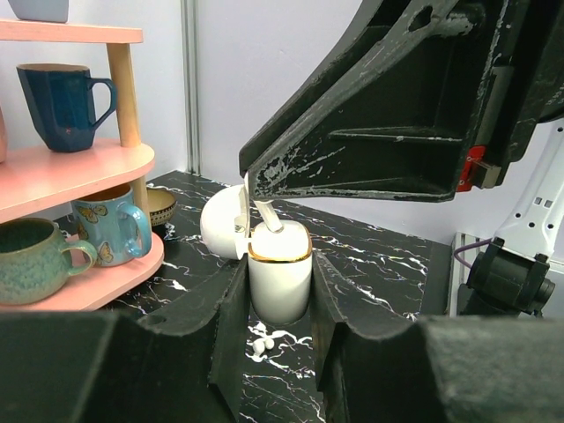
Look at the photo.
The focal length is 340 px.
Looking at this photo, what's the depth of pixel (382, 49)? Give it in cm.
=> 11.3
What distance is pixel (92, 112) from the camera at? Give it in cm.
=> 49.1
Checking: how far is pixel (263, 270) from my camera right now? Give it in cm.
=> 11.2
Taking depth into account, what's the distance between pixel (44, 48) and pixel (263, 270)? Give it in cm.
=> 70.4
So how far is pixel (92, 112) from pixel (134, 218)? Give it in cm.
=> 16.7
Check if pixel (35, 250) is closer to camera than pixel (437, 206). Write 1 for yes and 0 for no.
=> 1
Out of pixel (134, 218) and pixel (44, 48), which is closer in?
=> pixel (134, 218)
